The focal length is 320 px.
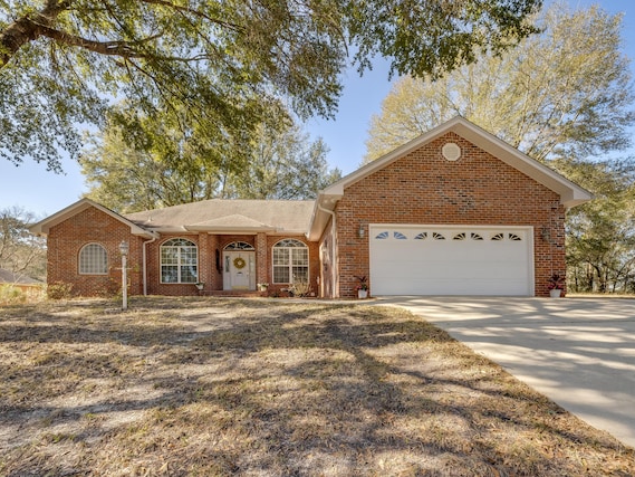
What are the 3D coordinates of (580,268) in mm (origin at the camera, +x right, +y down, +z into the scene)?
(17476, 2013, 22305)

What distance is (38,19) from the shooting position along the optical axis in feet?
22.3

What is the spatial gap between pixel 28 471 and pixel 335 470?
75.5 inches

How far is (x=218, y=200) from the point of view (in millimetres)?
17710

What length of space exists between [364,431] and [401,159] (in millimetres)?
8015

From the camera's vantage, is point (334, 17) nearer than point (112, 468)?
No

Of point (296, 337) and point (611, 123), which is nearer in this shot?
point (296, 337)

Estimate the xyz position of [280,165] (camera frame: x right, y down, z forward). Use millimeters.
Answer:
(-2995, -5793, 25891)

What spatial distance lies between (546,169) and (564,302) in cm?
356

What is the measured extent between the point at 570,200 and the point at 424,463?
9.84 metres

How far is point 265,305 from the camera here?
7.99 m

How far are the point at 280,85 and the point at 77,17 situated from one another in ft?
17.3

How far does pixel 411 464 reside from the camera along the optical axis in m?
2.03

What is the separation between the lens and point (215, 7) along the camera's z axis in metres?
7.41

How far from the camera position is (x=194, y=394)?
2.95 meters

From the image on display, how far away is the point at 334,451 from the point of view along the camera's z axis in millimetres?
2161

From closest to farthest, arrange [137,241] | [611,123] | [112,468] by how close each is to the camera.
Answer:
[112,468]
[137,241]
[611,123]

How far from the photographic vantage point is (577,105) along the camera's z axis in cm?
1646

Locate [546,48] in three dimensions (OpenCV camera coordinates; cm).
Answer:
(1117, -929, 1636)

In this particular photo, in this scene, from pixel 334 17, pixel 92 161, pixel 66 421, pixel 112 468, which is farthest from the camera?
pixel 92 161

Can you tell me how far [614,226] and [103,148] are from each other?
32420 mm

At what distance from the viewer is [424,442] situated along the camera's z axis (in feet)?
7.35

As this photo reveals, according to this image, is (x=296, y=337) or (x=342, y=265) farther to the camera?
(x=342, y=265)
